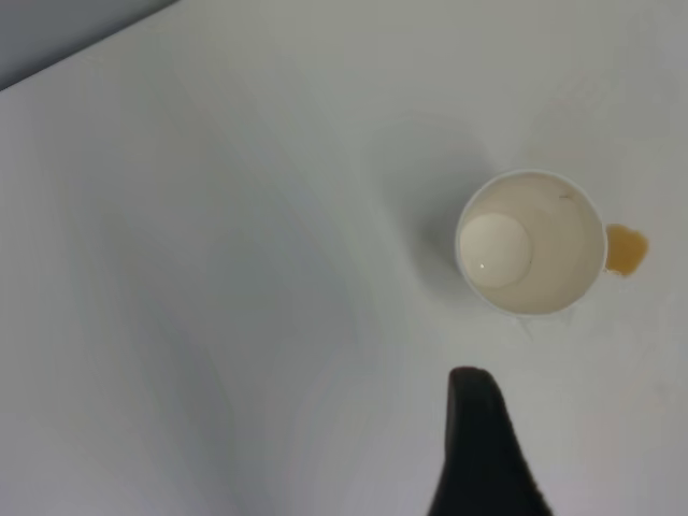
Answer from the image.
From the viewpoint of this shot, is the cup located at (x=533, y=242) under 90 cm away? Yep.
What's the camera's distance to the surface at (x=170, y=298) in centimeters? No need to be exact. 53
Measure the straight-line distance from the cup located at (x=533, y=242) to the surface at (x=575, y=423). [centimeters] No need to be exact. 15
